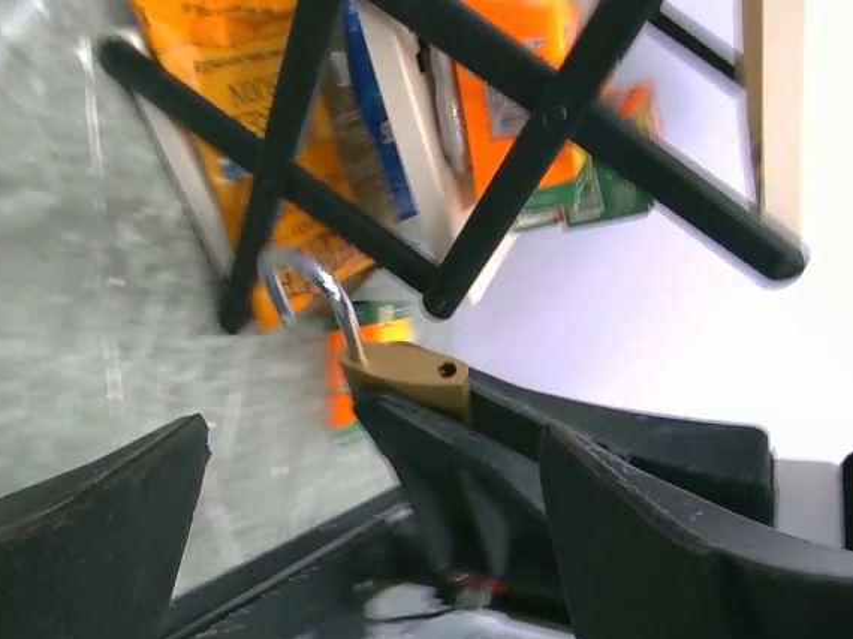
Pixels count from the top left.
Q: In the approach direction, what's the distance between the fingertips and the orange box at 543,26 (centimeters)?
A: 28.4 centimeters
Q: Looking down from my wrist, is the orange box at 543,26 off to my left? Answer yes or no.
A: No
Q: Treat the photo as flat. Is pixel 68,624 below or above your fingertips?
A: Below
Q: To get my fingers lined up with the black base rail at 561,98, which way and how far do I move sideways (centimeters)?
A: Right by 9.0 centimeters
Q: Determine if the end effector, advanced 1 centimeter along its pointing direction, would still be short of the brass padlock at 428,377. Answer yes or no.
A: Yes
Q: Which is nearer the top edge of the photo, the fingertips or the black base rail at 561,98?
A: The black base rail at 561,98
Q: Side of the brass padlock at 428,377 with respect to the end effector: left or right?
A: Right
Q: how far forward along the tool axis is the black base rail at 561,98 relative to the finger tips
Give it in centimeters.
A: 22.0 centimeters
